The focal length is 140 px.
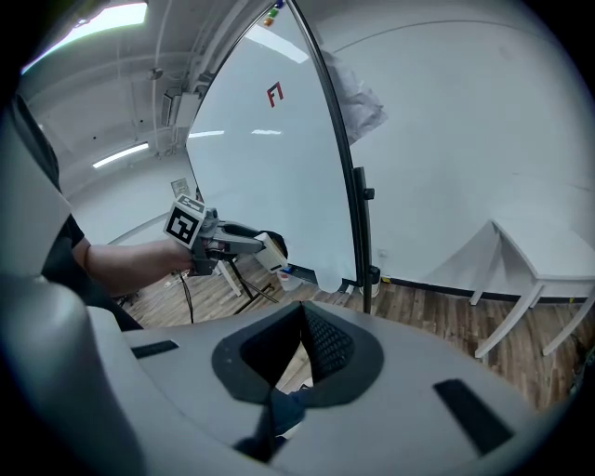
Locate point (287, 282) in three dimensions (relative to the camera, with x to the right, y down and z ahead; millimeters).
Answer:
(-141, 550, 1574)

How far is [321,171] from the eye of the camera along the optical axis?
31.7 centimetres

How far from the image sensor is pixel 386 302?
1114 mm

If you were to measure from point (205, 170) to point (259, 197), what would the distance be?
57.6cm

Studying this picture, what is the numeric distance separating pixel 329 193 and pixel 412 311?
132.2 cm

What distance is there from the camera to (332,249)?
40.6 centimetres

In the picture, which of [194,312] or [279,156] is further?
[194,312]

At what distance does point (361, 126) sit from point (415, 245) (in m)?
1.16

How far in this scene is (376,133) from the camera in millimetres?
802

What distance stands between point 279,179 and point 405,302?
1439 mm

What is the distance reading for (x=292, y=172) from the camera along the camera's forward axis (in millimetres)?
370

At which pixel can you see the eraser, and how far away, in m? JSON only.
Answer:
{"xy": [272, 248], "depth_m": 0.313}

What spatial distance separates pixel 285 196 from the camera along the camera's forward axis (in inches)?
16.83

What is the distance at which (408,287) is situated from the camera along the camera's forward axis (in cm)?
114.7

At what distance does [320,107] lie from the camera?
0.788 ft

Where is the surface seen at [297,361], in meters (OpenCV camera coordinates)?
(-0.015, 0.974, 0.864)

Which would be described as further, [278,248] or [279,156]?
[279,156]

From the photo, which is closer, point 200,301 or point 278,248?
point 278,248
